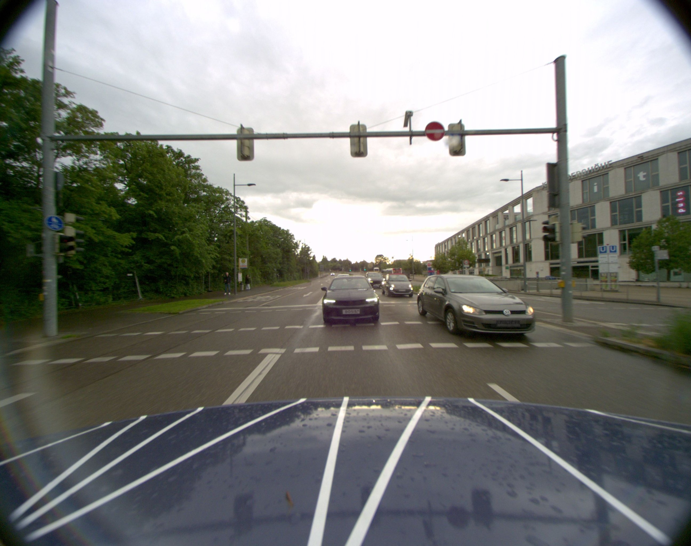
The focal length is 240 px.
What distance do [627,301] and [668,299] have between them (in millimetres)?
2861

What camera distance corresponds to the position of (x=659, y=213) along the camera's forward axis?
2887 cm

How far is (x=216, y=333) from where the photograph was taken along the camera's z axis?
24.5 feet

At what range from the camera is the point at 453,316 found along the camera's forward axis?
19.2 feet

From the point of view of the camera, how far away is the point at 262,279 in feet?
128

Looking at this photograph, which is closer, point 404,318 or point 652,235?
point 404,318

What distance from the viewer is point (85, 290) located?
12292 millimetres

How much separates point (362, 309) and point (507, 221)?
60.1 meters

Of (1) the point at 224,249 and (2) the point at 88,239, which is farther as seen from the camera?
(1) the point at 224,249

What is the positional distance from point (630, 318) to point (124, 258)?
25345 millimetres

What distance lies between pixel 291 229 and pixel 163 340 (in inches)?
2017

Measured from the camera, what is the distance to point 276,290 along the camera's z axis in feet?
88.1

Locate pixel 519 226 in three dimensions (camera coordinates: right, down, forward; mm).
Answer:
(32337, -9178, 45516)

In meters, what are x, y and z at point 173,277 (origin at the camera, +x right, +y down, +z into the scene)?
(-13.43, 0.14, 18.85)

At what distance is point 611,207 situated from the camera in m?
32.8

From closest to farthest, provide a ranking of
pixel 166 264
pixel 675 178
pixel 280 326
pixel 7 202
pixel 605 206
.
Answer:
pixel 280 326
pixel 7 202
pixel 166 264
pixel 675 178
pixel 605 206

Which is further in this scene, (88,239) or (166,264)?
(166,264)

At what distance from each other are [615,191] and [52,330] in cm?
5217

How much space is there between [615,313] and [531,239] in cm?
3864

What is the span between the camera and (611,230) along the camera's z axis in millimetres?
32472

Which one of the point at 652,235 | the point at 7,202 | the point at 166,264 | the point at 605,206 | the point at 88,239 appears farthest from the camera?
the point at 605,206

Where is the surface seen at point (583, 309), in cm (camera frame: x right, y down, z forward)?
(1077, 155, 1103)

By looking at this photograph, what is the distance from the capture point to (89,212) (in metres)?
11.1
